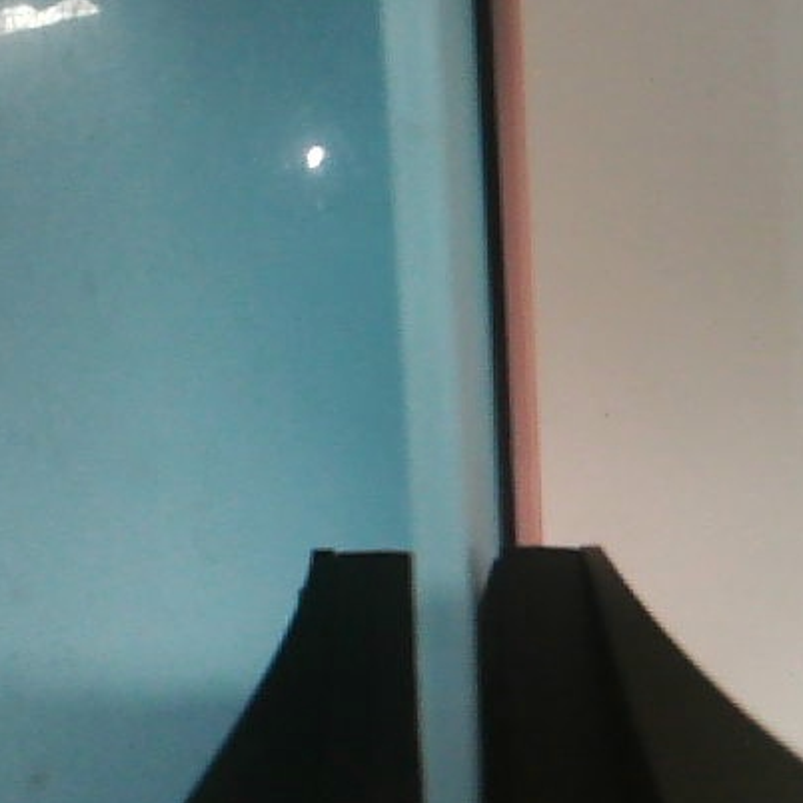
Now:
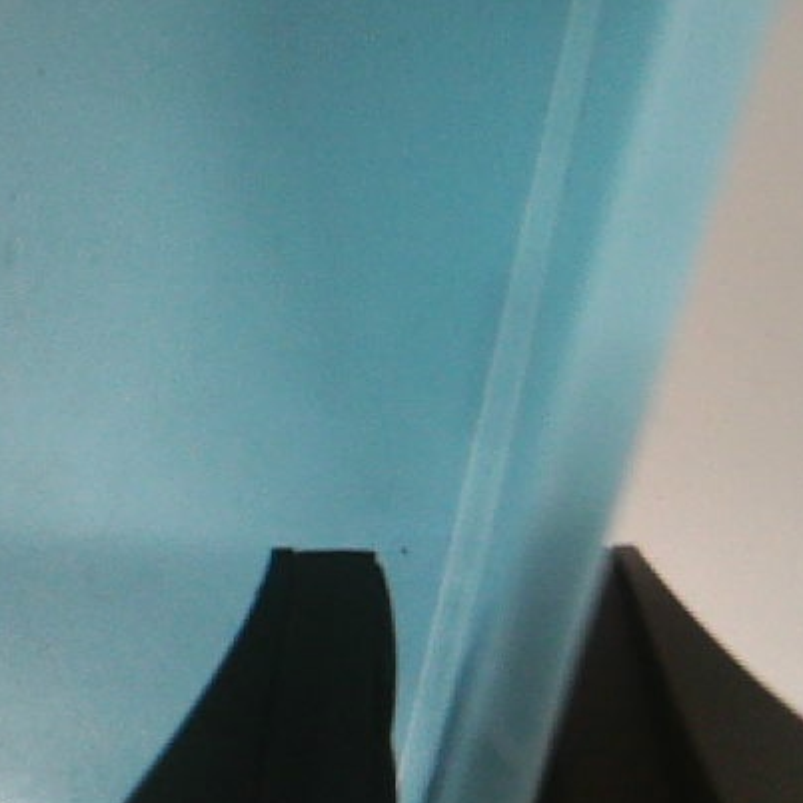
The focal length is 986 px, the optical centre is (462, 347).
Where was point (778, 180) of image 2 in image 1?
[675, 146]
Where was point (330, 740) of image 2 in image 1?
on the gripper
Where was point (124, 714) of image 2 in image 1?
hidden
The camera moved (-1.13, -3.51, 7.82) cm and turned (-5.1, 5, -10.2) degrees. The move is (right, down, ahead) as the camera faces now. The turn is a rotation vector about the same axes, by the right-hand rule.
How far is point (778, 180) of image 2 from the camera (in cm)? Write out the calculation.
Match in image 1: (675, 146)
Lens distortion: small
Corrected for the turn = (675, 146) rotated by (5.1, -5, 10.2) degrees = (630, 91)
Shift in x = 630 - 778 = -148 px
Pixels from centre = 630 - 462 = 168 px
Depth = (focal length * move right - pixels from centre * move ahead) / shift = (986 * (-1.13) - 168 * 7.82) / (-148) = (-1114.18 - 1313.76) / (-148) = -2427.94 / (-148) = 16.4 cm
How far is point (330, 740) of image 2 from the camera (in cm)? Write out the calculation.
Match in image 1: it moves with the camera, so can't triangulate
Depth: about 7.8 cm
